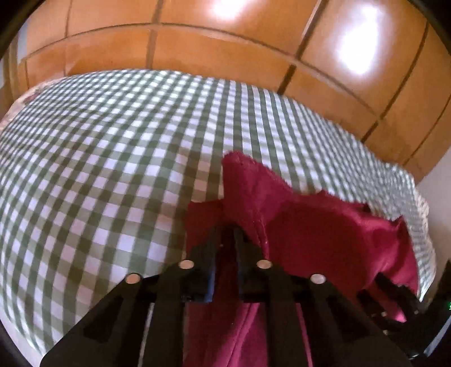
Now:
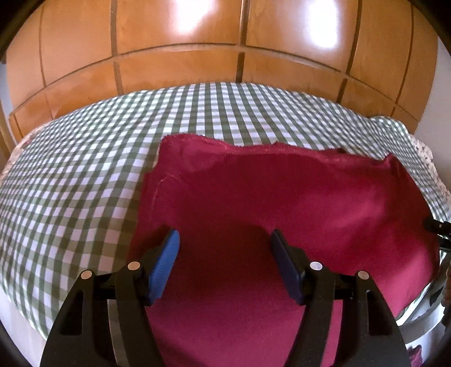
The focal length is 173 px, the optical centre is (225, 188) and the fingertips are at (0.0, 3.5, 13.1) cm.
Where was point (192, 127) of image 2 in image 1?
[237, 142]
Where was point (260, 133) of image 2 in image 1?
[305, 171]
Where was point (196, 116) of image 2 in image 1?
[240, 126]
